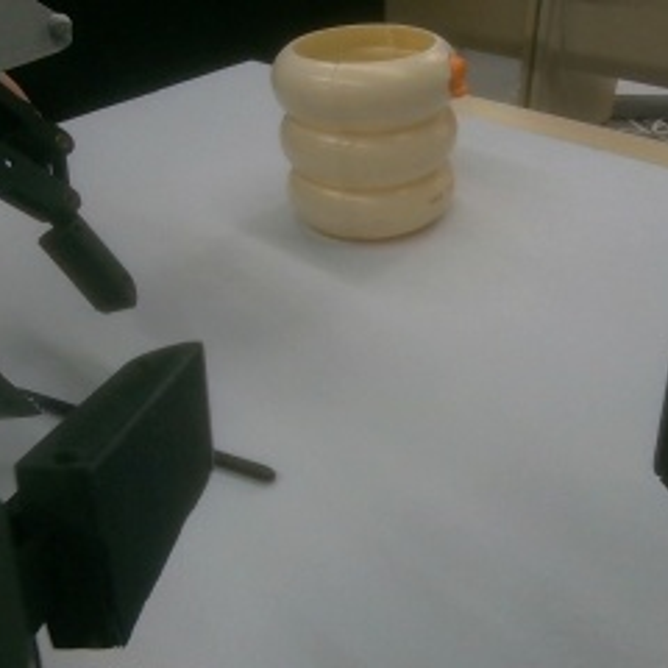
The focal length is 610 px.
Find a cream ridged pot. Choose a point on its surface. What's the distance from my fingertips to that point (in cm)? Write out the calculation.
Where the fingertips would meet: at (425, 369), depth ≈ 11.2 cm
Cream ridged pot: at (368, 79), depth ≈ 29.7 cm
Ahead = object depth − fingertip depth = 29.7 − 11.2 = 18.5 cm
Right of the fingertips ≈ -1.3 cm
Down from the fingertips ≈ -13.2 cm
Total distance = √(ahead² + right² + down²) = √(18.5² + (-1.3)² + (-13.2)²) = 22.8 cm
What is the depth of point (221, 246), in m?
0.359
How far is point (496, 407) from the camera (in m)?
0.255
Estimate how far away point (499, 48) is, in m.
1.523
